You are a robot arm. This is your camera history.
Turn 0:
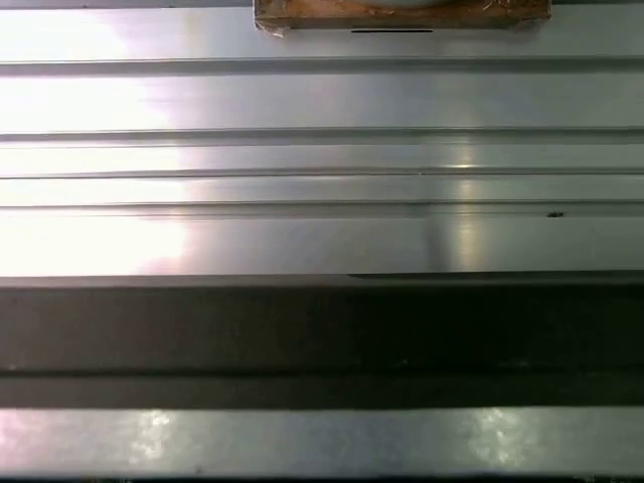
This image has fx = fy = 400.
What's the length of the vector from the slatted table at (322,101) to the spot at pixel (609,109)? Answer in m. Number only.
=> 0.159
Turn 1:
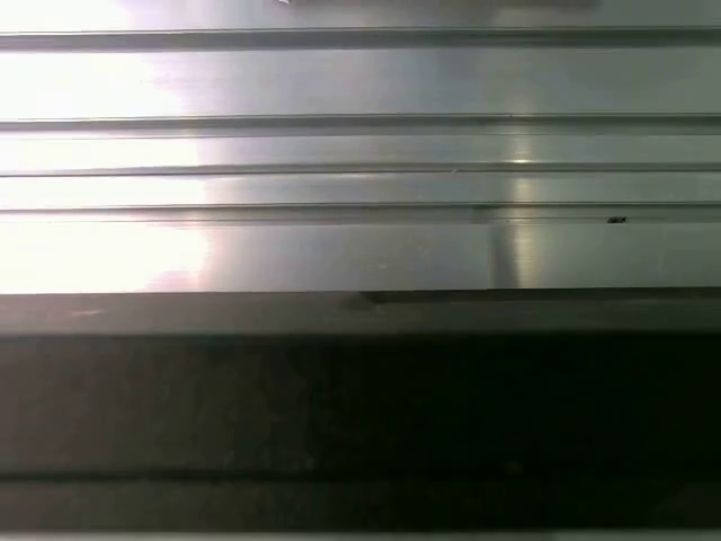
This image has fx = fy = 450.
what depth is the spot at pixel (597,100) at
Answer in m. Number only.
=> 0.202
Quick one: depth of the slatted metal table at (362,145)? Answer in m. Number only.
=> 0.207
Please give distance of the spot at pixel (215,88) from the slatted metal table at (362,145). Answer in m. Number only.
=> 0.071
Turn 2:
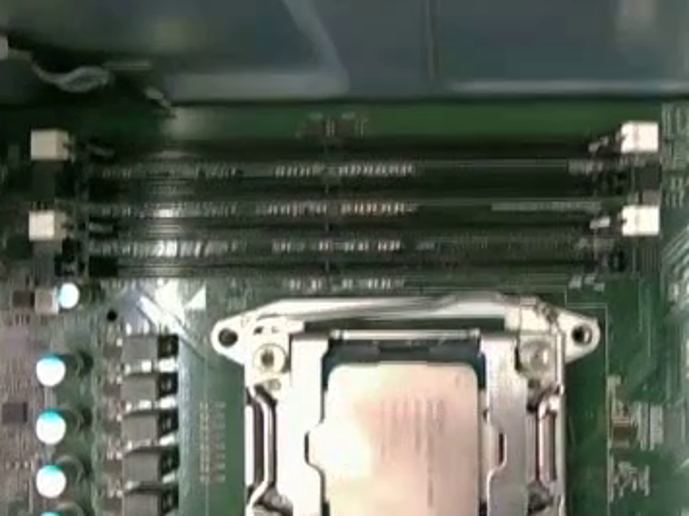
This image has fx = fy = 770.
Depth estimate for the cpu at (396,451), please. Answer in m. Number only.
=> 0.196
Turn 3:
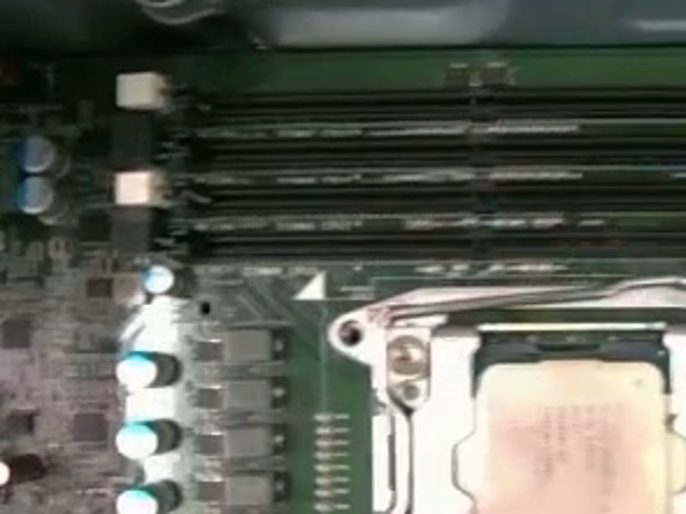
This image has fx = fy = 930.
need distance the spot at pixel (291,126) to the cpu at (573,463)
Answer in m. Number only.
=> 0.095
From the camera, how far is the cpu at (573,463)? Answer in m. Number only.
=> 0.185
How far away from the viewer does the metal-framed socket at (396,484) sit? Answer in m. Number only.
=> 0.193
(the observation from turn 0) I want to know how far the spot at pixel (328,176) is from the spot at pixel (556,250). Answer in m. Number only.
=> 0.134
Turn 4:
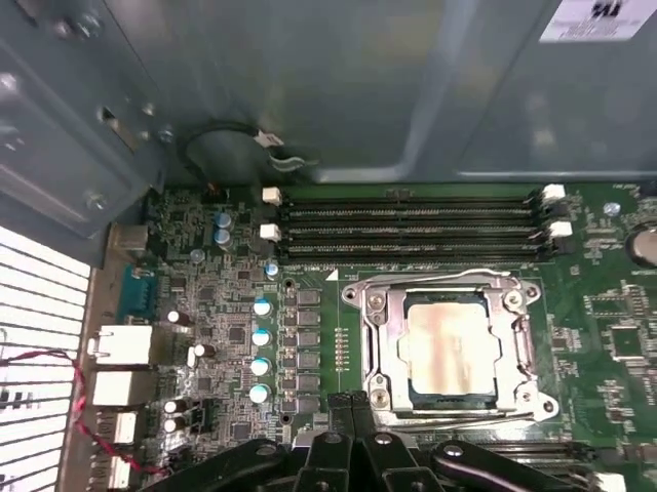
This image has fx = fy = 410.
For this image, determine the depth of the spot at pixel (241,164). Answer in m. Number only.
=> 0.210
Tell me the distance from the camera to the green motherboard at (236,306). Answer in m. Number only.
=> 0.211
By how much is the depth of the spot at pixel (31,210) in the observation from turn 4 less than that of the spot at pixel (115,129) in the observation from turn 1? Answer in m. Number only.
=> 0.061
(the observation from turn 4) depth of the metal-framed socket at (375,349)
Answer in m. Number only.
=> 0.199
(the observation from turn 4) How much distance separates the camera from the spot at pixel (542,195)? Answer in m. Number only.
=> 0.211
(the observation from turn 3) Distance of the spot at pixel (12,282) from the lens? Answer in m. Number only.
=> 0.216
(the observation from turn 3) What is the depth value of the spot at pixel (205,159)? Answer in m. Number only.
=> 0.208
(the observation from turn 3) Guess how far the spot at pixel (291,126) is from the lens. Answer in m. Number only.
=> 0.210
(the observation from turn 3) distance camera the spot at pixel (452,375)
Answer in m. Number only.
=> 0.192
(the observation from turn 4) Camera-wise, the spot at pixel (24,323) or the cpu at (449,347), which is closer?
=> spot at pixel (24,323)
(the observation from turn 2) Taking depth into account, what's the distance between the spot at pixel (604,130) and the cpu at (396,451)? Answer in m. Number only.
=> 0.099
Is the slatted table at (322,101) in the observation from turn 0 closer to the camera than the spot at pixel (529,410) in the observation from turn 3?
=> No.
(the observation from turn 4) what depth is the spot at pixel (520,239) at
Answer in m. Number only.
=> 0.216
